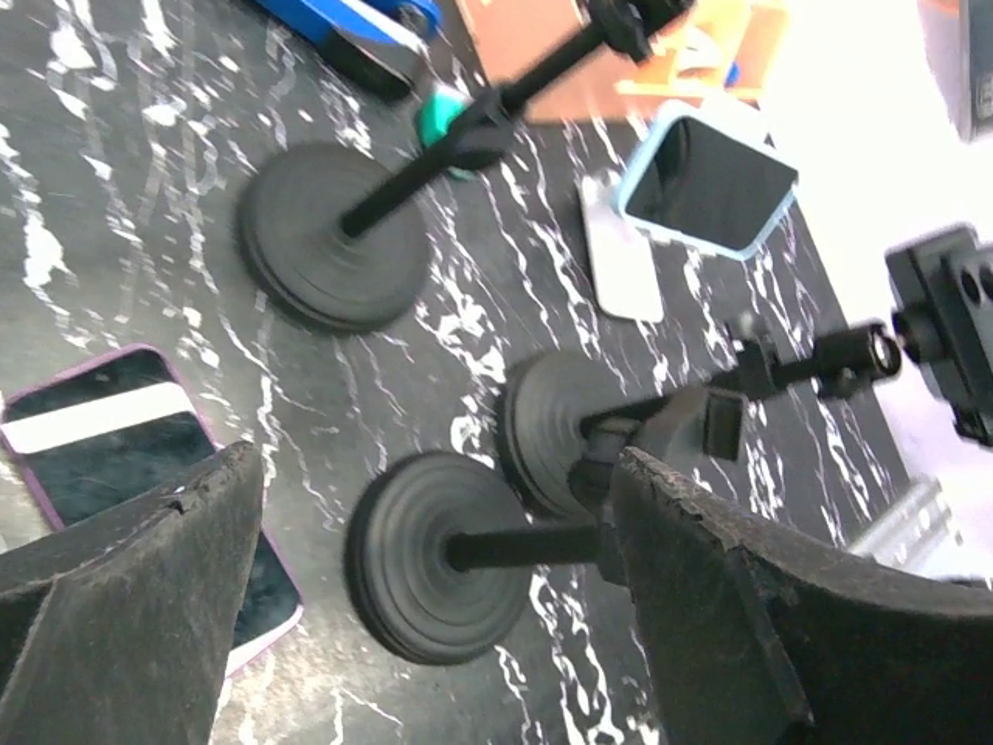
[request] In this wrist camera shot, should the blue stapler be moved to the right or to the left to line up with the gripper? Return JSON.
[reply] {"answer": "right"}
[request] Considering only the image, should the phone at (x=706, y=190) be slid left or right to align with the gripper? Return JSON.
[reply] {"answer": "left"}
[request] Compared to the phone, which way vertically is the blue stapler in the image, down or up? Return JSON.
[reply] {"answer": "up"}
